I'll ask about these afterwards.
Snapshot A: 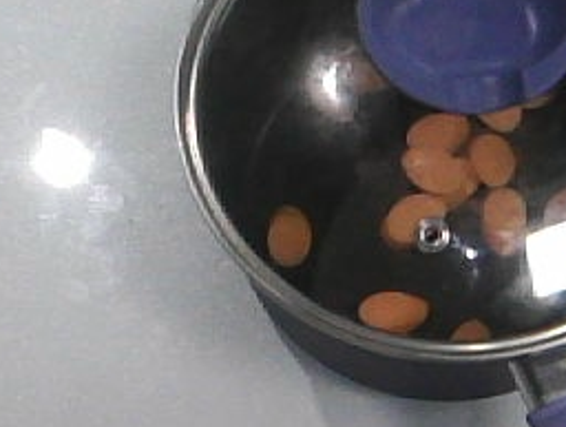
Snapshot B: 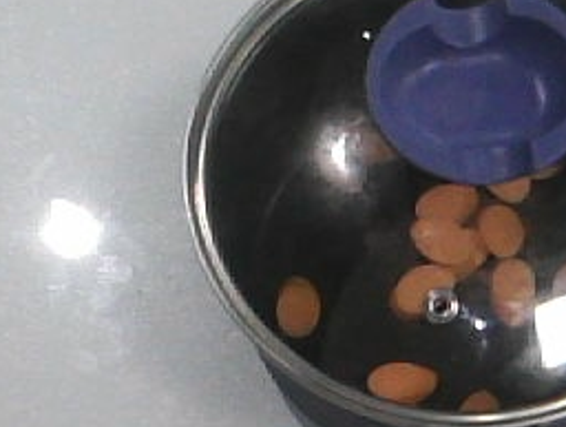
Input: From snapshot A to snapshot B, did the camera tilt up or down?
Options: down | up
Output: up
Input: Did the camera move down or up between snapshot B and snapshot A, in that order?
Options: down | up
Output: down
